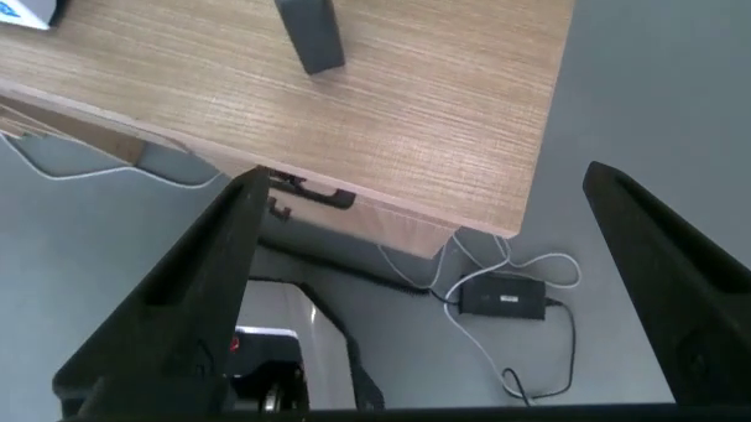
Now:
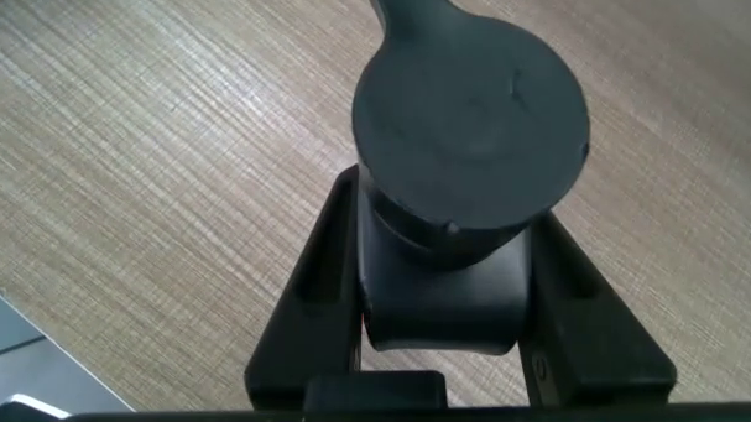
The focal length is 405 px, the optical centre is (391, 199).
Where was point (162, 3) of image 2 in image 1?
out of view
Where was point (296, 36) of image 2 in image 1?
out of view
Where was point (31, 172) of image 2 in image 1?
[123, 68]
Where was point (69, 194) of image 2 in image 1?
[144, 70]
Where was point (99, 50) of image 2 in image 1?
[124, 5]
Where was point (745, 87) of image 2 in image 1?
out of view
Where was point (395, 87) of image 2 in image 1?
out of view
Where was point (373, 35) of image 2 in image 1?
out of view
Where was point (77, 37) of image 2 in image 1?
[111, 4]
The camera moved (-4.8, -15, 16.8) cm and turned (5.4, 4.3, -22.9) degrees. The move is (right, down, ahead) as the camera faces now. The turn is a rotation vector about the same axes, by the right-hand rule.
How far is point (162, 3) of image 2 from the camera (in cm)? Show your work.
Same point in image 1: out of view, so can't triangulate
Depth by eye ≈ 19.2 cm
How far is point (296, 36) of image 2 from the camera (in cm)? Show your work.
Same point in image 1: out of view, so can't triangulate
Depth by eye ≈ 19.8 cm
